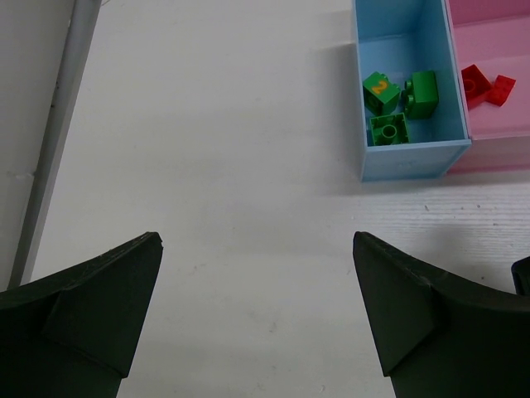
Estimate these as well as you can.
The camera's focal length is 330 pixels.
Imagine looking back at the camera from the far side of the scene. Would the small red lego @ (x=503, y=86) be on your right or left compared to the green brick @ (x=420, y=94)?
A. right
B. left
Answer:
B.
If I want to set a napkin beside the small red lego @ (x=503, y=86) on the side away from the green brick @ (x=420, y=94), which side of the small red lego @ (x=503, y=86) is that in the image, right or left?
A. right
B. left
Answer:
A.
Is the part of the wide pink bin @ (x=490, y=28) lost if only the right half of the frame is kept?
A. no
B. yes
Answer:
A.
